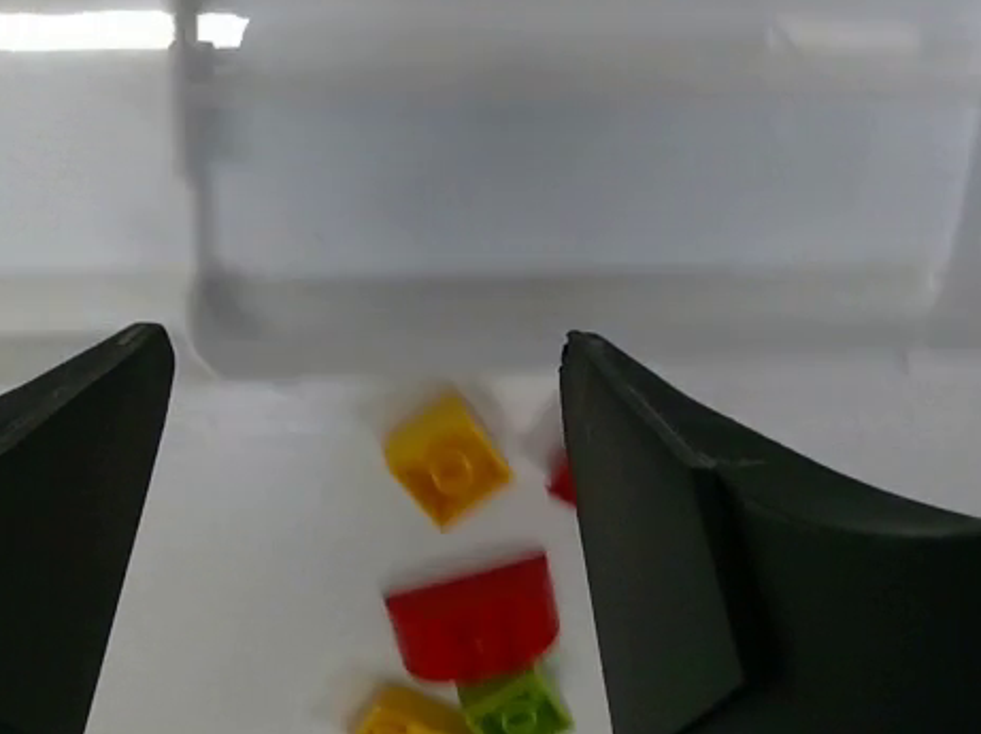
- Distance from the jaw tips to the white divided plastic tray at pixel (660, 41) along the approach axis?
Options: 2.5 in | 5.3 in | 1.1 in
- 5.3 in
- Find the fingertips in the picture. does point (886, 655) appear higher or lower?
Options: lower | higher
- lower
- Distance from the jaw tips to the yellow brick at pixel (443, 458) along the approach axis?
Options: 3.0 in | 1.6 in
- 1.6 in
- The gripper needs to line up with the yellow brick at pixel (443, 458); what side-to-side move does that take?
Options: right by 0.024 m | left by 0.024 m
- right by 0.024 m
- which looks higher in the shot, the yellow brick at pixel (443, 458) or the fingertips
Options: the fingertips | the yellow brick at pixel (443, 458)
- the fingertips
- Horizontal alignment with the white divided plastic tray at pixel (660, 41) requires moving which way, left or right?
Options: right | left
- right
